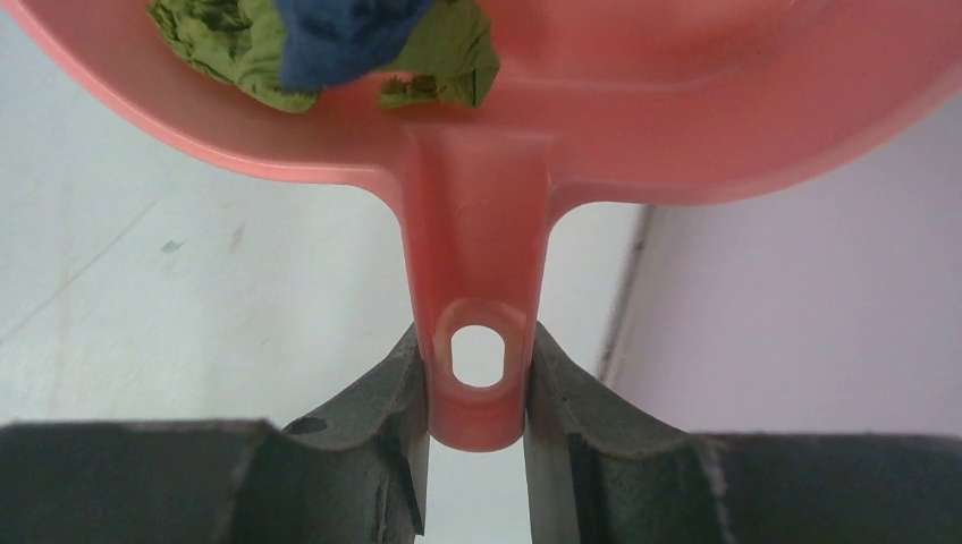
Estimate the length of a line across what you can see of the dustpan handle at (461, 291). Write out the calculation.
Real span: about 2.7 cm
Opposite edges: (411, 291), (539, 291)
Span in the image = 539 - 411 = 128 px
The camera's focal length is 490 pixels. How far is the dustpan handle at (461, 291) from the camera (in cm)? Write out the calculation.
Depth = focal length * real span / span in the image = 490 * 2.7 / 128 = 10.3 cm
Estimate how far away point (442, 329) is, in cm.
10.8
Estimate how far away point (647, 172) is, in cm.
8.8
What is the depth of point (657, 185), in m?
0.086
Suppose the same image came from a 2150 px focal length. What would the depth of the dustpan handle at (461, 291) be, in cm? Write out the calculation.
Depth = focal length * real span / span in the image = 2150 * 2.7 / 128 = 45.4 cm
